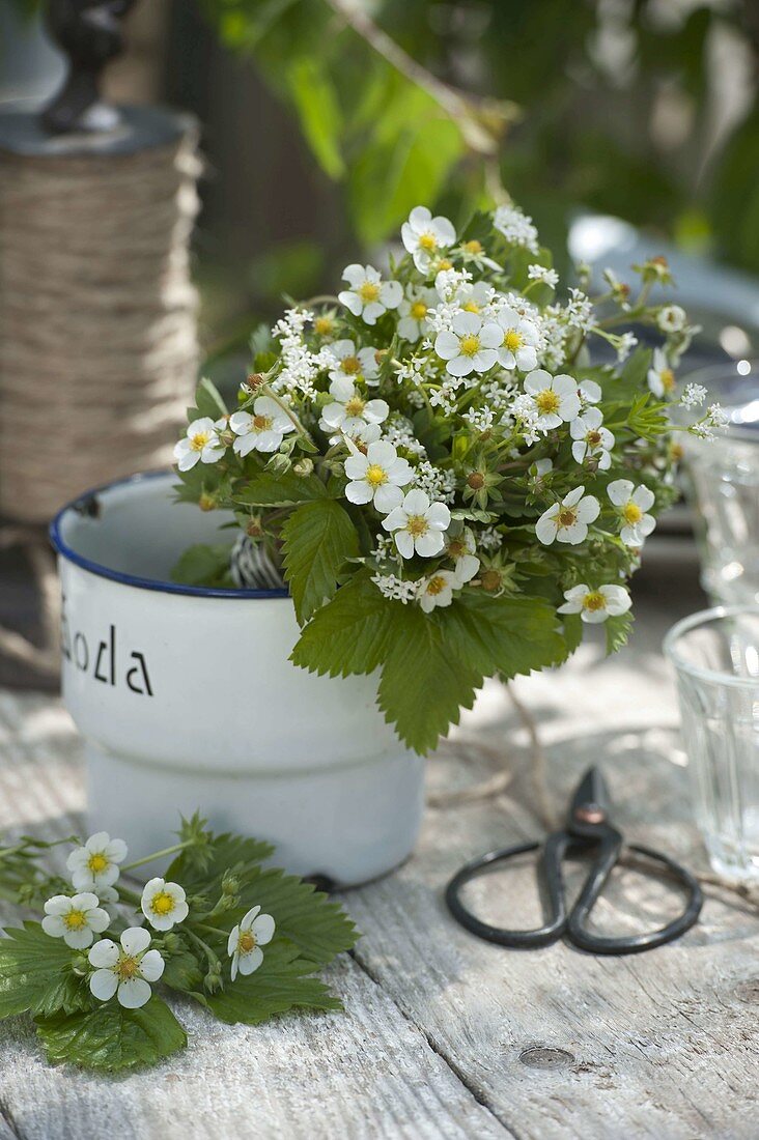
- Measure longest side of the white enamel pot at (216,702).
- 5.8 inches
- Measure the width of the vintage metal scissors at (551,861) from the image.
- 3.1 inches
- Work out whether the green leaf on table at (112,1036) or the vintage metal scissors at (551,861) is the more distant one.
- the vintage metal scissors
